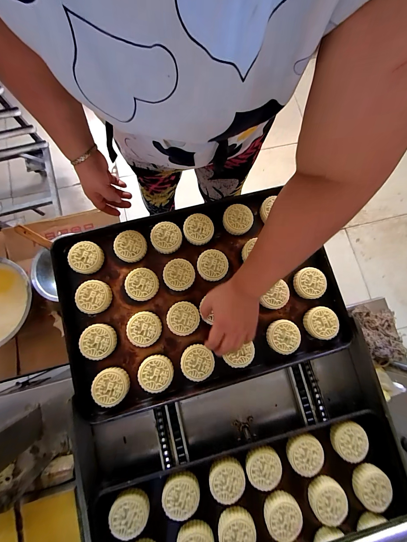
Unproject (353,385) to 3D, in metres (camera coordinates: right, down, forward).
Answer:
(0.353, 0.270, 0.530)

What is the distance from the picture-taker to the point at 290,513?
434mm

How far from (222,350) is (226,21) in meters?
0.408

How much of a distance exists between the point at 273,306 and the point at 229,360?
0.493 ft

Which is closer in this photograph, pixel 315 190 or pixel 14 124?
pixel 315 190

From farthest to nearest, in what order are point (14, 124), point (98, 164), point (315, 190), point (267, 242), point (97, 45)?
point (14, 124), point (98, 164), point (267, 242), point (315, 190), point (97, 45)

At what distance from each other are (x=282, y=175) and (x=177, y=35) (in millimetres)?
1270

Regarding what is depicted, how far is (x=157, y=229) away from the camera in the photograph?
1.684 ft

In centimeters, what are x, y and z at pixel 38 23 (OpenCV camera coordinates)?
(-14.0, -21.0, 19.1)

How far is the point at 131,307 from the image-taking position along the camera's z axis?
507mm

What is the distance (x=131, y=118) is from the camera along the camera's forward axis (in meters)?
0.265

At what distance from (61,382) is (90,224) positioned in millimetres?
427

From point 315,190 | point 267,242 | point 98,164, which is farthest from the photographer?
point 98,164

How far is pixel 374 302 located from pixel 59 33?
2.387ft

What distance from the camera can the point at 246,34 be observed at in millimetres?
169

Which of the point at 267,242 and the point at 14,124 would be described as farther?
the point at 14,124

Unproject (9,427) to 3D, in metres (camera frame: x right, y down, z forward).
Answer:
(-0.352, 0.284, 0.410)

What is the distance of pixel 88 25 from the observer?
185mm

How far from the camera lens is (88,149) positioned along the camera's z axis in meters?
0.436

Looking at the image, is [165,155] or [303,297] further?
[303,297]

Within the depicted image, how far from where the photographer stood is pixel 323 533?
448 millimetres

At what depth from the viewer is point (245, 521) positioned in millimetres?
432

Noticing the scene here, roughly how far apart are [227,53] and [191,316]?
16.21 inches
